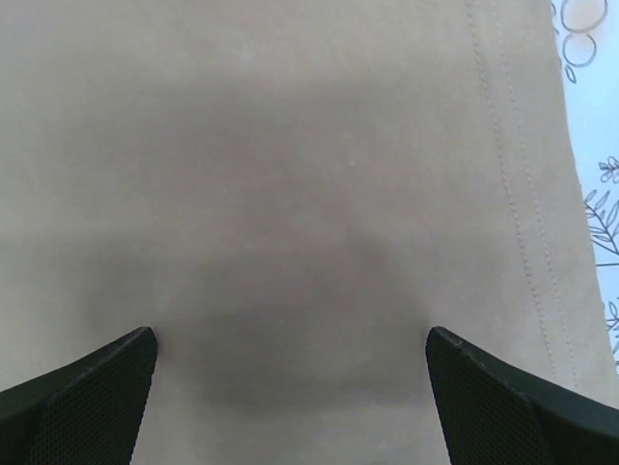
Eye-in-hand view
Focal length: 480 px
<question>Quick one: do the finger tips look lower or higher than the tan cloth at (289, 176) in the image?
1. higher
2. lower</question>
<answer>2.</answer>
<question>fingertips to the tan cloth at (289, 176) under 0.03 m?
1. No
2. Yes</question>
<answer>1.</answer>
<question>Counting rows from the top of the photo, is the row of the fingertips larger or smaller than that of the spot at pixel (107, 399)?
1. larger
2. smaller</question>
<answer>2.</answer>
